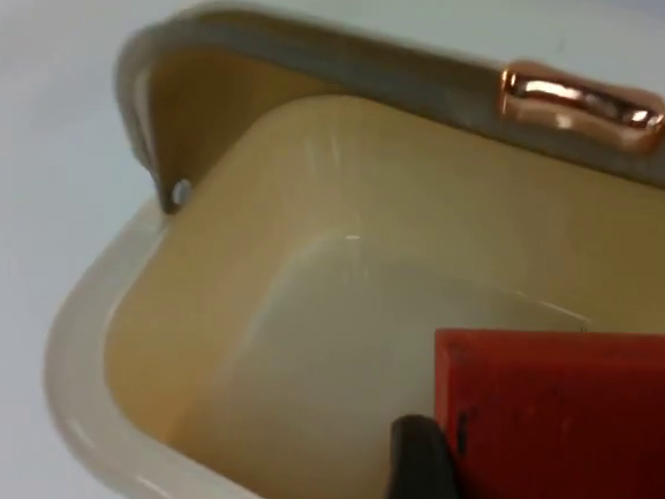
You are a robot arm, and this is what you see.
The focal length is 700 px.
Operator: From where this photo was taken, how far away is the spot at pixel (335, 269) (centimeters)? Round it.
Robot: ~46 cm
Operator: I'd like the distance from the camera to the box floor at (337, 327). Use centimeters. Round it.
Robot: ~43 cm
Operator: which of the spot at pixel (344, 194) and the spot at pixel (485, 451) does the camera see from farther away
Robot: the spot at pixel (344, 194)
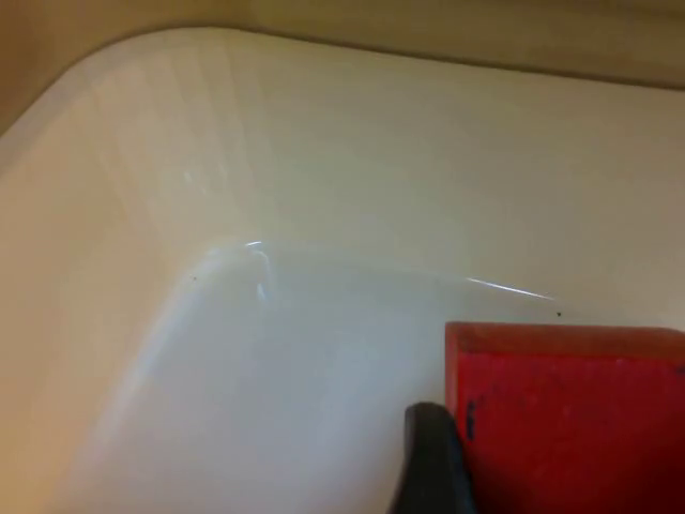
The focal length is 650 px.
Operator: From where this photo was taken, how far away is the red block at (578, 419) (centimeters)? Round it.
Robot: ~10 cm
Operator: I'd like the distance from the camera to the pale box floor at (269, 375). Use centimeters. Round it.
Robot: ~31 cm
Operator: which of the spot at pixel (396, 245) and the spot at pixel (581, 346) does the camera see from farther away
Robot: the spot at pixel (396, 245)
